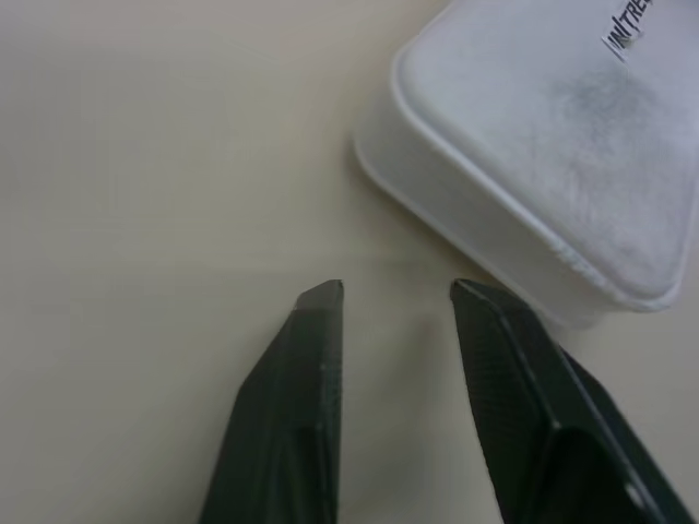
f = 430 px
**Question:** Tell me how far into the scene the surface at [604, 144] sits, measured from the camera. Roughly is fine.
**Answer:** I'd say 10 cm.

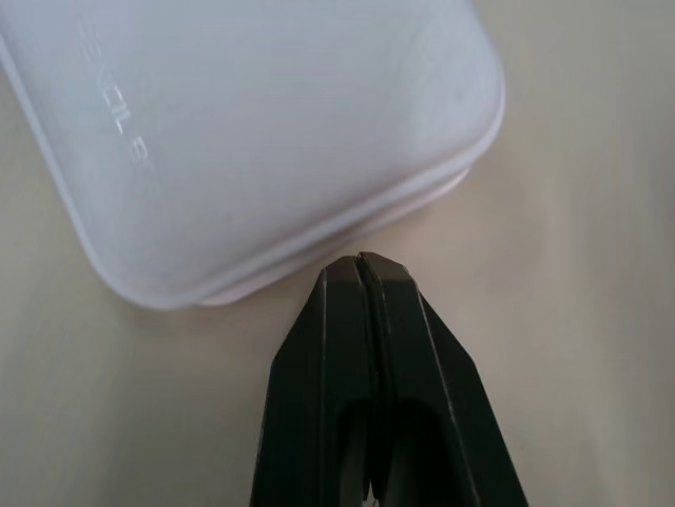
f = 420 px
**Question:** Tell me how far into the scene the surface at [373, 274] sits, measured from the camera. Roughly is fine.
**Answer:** I'd say 7 cm.

